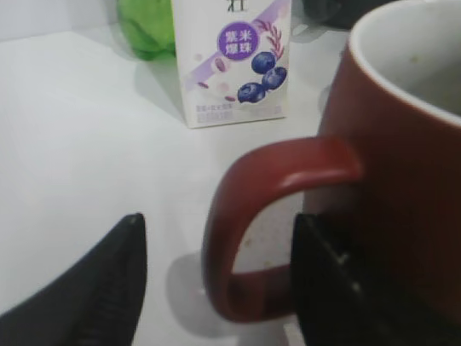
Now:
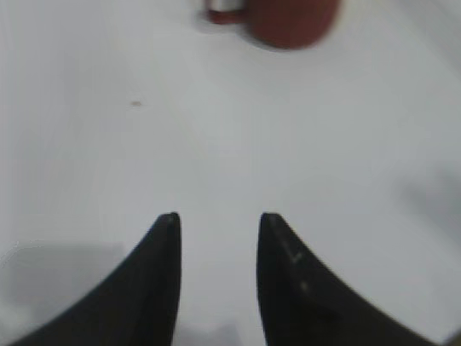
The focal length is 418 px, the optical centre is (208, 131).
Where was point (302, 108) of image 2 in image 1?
out of view
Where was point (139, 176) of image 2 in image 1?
out of view
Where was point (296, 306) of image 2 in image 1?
on the gripper
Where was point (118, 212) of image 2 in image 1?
out of view
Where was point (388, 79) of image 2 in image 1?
out of view
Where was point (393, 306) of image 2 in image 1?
out of view
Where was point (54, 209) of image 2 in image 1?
out of view
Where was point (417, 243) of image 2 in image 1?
out of view
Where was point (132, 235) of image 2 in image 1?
out of view
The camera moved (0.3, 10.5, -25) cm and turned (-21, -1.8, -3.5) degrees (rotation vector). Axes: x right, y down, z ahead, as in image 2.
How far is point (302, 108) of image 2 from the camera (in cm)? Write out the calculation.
In image 1: out of view, so can't triangulate
Depth by eye ≈ 33.7 cm
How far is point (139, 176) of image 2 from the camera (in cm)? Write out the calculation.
In image 1: out of view, so can't triangulate
Depth by eye ≈ 30.8 cm
